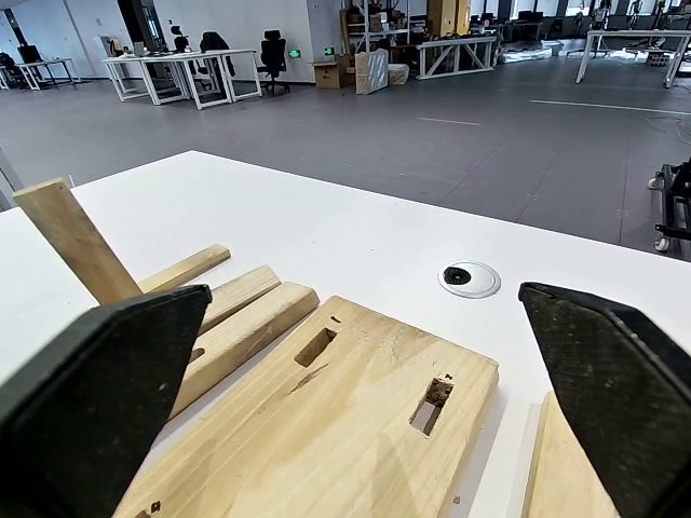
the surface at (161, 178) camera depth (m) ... 0.611
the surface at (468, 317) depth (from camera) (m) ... 0.280
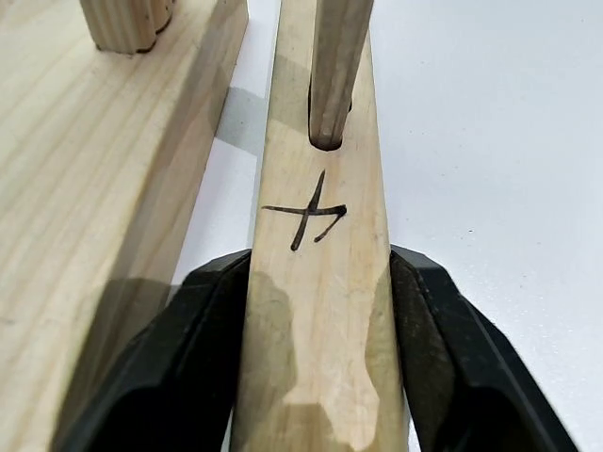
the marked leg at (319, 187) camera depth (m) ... 0.097
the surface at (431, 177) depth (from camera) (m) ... 0.131
